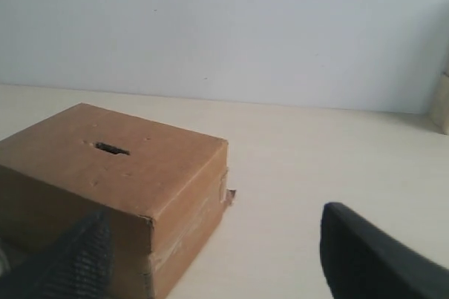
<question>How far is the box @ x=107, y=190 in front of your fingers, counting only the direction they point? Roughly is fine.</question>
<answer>0.16 meters</answer>
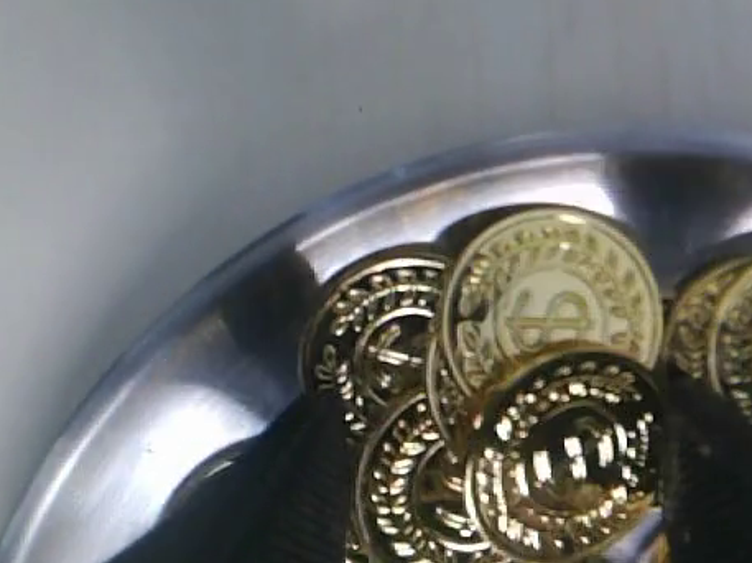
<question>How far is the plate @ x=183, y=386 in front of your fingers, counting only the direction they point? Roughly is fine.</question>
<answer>0.01 meters</answer>
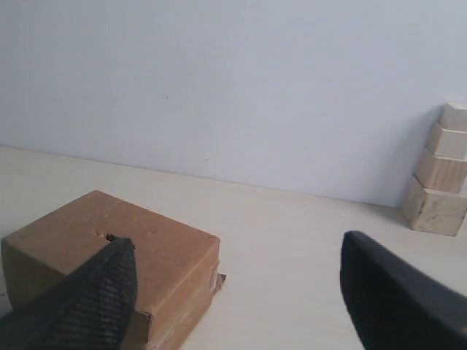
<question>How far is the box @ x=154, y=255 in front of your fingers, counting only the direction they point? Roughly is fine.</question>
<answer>0.22 meters</answer>
